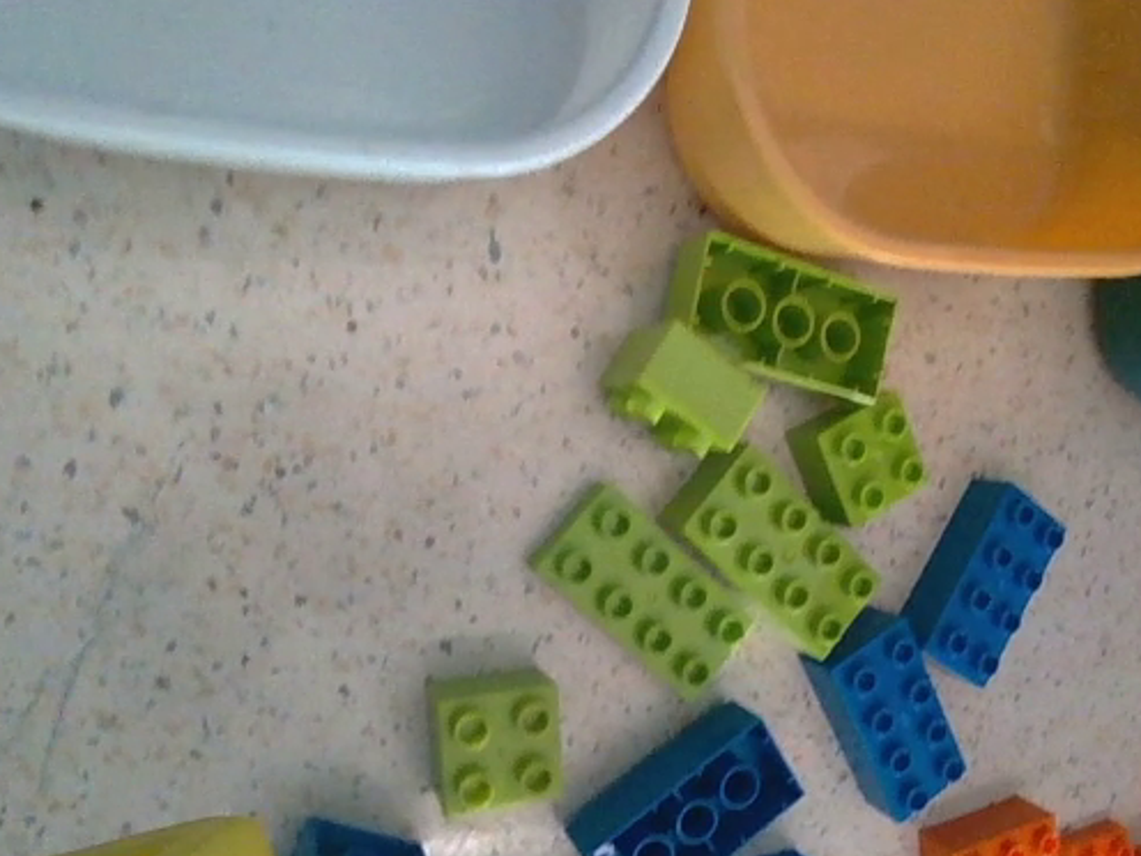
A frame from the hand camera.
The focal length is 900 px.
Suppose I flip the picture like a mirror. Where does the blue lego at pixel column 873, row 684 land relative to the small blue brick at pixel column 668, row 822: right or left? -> Left.
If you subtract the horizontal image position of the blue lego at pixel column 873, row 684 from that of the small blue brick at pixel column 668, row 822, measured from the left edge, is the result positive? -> No.
